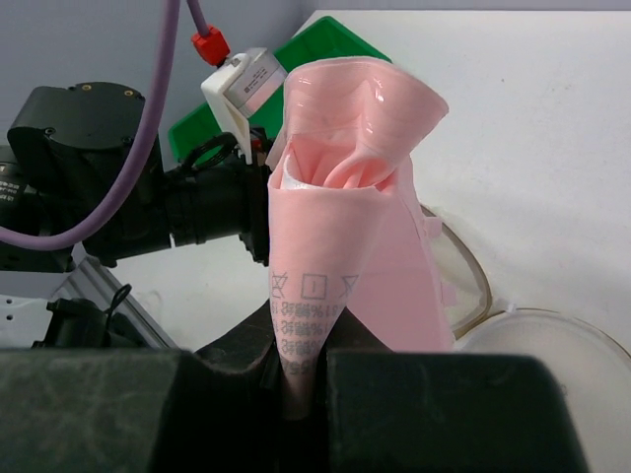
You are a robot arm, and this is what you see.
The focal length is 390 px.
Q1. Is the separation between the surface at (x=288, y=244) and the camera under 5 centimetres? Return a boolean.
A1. False

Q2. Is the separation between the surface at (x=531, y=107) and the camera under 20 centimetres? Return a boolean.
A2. False

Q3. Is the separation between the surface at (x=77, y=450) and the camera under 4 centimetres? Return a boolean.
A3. True

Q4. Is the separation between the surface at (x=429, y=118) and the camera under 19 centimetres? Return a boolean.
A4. True

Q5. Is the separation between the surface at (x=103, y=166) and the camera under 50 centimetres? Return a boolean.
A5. True

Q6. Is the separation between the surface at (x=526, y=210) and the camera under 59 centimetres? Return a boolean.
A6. True

